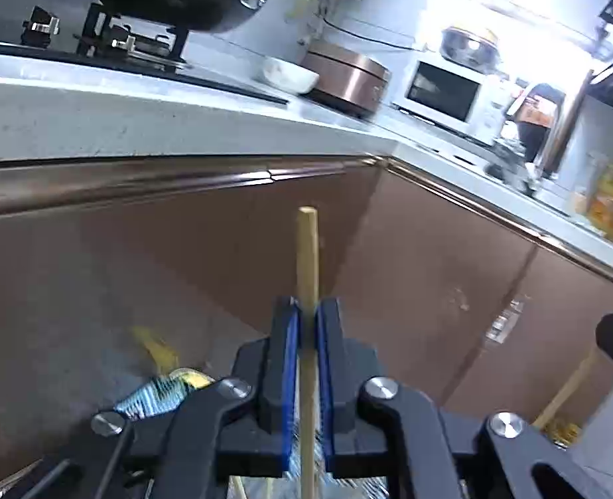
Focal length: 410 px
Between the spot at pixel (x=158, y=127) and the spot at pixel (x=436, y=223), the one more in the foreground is the spot at pixel (x=158, y=127).
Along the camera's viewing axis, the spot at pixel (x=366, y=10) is 1444 mm out.
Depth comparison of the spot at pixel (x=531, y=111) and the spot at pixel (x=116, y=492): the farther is the spot at pixel (x=531, y=111).
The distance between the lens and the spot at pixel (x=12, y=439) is 268 mm.
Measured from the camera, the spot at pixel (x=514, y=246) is 939 mm away.
